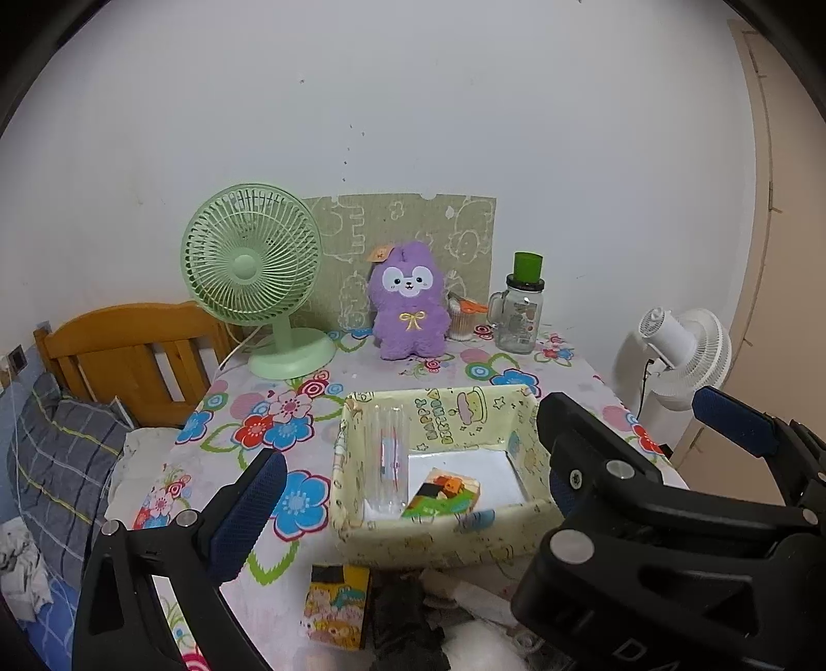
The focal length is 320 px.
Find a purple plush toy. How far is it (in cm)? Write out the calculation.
Position in the image: (406, 287)
Opposite edges: (375, 305), (442, 296)
Size in the image = √((442 - 375)² + (305 - 296)²) = 68 px
Physical size ≈ 12.3 cm
Distance = focal length · physical size / size in the image = 320 · 12.3 / 68 = 57.9 cm
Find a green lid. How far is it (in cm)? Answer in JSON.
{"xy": [526, 261], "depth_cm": 51.1}
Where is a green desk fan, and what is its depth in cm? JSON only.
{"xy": [251, 248], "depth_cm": 35.8}
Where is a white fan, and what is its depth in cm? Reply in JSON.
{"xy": [686, 362], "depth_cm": 58.1}
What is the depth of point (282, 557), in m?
0.245
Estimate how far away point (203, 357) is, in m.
0.659
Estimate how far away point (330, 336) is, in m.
0.646
